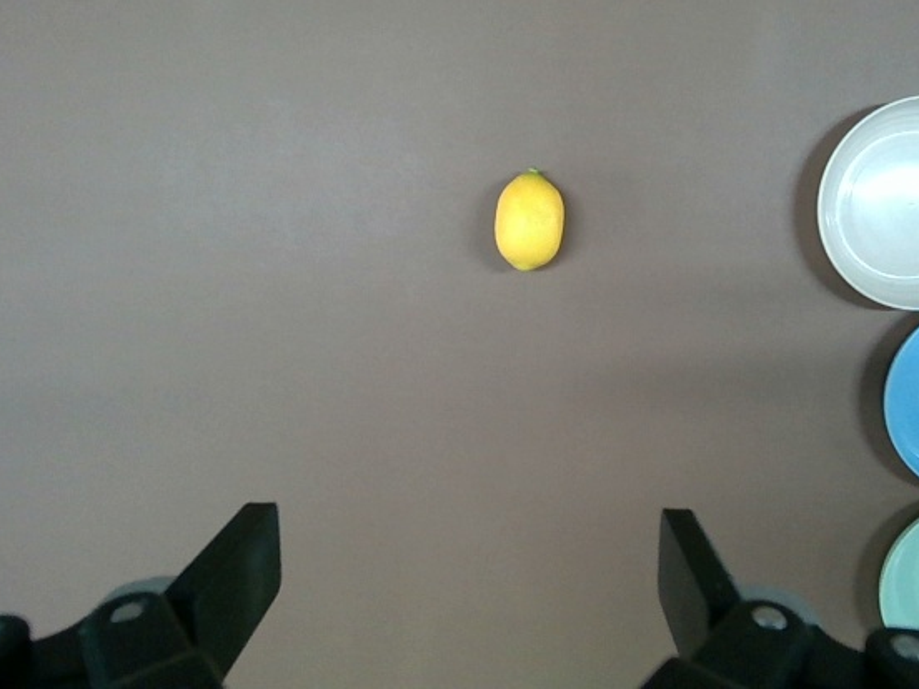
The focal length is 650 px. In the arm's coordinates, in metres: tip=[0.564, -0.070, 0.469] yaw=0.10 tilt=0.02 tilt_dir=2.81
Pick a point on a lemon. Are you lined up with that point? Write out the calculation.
Lemon: at (530, 220)
Spot straight below the gripper: (512, 322)
Error right in the image ≈ 0.019 m
Error up in the image ≈ 0.097 m
Image right, in the arm's axes = (cos(yaw), sin(yaw)) = (cos(0.10), sin(0.10)) = (0.995, 0.100)
Image up, in the arm's axes = (-sin(yaw), cos(yaw)) = (-0.100, 0.995)
Move = error right * image right + error up * image up = 0.019 * (0.995, 0.100) + 0.097 * (-0.100, 0.995) = (0.009, 0.098) m
Target = tip + move = (0.564, -0.070) + (0.009, 0.098) = (0.573, 0.028) m
Distance to move = sqrt(0.009^2 + 0.098^2) = 0.098 m
Lined up (within 0.02 m)? 0.098 >= 0.02, so no
